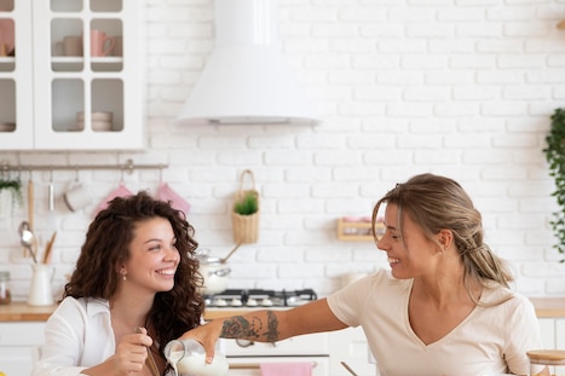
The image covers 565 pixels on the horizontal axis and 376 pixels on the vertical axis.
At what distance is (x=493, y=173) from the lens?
457cm

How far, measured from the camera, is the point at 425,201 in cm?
252

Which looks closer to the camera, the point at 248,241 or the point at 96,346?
the point at 96,346

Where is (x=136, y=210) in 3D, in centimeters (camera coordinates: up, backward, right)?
(-7, -265, -42)

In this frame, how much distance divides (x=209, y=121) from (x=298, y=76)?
1.59 ft

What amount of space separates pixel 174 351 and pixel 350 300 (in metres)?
0.64

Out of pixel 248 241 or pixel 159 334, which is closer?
pixel 159 334

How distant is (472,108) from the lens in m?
4.58

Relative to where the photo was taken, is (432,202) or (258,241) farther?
(258,241)

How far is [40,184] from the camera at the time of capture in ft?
15.0

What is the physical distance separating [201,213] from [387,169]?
3.08ft

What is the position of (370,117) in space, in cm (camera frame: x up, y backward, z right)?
(34, -459, 43)

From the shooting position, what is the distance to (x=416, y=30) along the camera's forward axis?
4.59 meters

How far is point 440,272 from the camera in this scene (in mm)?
2509

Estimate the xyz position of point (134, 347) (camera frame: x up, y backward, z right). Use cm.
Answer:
(-37, -215, -34)

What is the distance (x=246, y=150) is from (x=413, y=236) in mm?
2157

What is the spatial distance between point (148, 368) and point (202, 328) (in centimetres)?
20

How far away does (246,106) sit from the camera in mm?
4130

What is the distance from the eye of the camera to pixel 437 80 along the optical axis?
4.59 metres

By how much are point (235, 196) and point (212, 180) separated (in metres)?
0.14

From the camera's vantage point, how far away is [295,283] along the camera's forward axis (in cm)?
456
